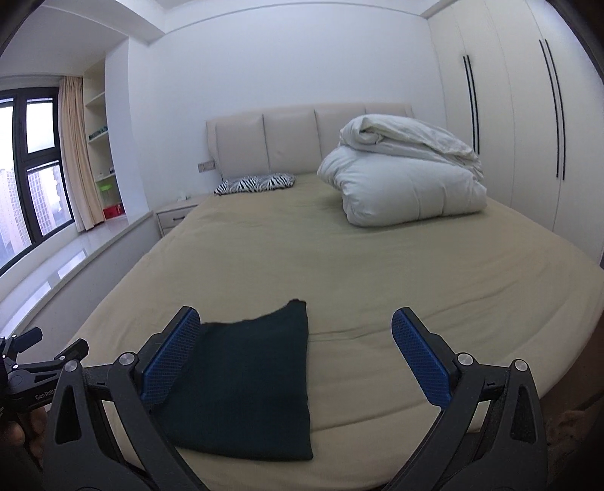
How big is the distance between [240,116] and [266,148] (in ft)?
1.282

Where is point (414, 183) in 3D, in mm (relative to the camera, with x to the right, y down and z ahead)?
(456, -234, 812)

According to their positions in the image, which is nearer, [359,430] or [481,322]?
[359,430]

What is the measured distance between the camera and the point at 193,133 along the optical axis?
1.852 meters

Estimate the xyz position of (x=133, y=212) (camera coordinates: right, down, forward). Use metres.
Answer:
(-1.578, -0.291, 1.823)

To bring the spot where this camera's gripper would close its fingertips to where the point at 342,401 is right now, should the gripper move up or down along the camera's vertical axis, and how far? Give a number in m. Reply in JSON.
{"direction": "down", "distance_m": 0.215}

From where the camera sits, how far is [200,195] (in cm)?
212.3

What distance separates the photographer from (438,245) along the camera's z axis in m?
0.709

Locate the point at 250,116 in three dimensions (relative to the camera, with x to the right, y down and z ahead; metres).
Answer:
(-0.405, -1.076, 1.755)

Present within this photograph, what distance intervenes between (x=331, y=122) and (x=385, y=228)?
49.62 inches

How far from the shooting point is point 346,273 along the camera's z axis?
0.646 m

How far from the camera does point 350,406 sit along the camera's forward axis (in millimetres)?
292

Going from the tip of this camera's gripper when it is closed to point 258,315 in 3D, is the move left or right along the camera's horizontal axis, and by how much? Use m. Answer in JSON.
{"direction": "left", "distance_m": 0.095}

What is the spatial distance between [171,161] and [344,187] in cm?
185.2

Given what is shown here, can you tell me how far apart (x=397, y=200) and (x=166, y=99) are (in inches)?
86.60

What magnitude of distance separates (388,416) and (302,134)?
1.903m

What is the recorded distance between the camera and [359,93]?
1.721 metres

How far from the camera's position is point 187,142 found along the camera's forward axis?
1.881 meters

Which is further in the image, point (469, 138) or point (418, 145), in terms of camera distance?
point (469, 138)

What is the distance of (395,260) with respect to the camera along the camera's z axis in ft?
2.190

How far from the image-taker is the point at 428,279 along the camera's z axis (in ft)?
1.833

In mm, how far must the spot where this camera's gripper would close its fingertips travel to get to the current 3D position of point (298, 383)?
294

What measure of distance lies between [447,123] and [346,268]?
2200mm

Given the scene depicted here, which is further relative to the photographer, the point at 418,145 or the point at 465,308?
the point at 418,145

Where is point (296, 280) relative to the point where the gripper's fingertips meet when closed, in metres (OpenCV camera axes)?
(-0.005, 0.066, 0.515)

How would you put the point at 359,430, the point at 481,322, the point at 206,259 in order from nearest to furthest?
1. the point at 359,430
2. the point at 481,322
3. the point at 206,259

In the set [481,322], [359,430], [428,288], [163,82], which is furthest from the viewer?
[163,82]
